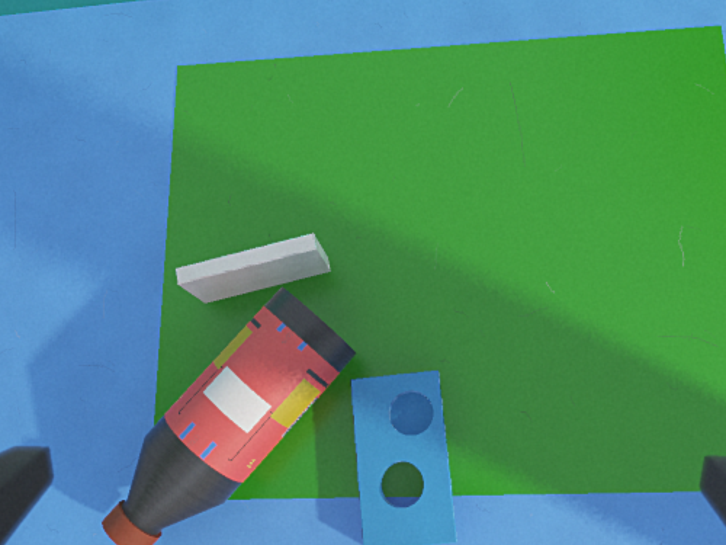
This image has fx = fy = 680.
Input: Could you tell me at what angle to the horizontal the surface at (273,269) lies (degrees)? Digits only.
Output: 90
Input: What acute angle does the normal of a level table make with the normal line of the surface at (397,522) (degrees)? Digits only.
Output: 0
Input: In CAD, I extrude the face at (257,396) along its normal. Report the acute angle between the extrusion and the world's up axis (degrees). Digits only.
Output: 23
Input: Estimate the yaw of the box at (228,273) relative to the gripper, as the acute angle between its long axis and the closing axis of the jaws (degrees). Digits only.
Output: 14
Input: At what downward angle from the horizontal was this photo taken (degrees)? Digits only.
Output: 71
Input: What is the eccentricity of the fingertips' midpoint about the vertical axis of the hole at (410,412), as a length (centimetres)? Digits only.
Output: 4.1
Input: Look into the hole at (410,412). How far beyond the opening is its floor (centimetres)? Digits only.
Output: 0.9
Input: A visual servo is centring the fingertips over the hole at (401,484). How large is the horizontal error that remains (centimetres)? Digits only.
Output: 2.4
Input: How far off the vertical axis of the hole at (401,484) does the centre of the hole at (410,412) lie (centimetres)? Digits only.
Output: 4.0
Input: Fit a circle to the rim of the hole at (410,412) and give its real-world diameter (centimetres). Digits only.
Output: 2.6
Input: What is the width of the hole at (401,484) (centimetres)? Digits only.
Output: 2.6
